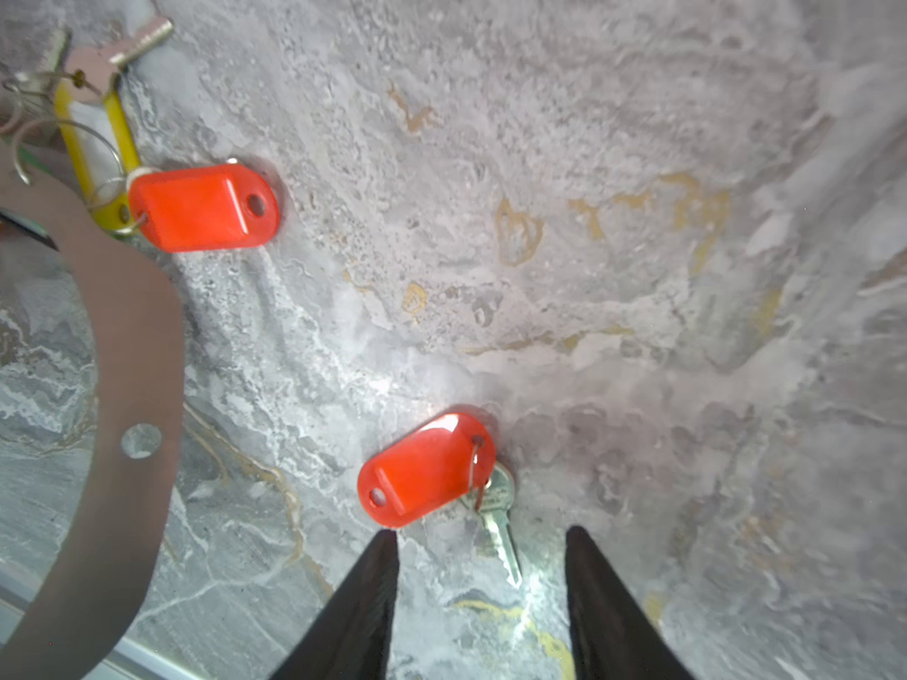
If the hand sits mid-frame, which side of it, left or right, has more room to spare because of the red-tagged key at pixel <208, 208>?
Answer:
Right
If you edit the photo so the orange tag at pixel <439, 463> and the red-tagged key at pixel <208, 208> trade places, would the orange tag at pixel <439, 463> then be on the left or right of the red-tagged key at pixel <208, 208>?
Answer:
Left
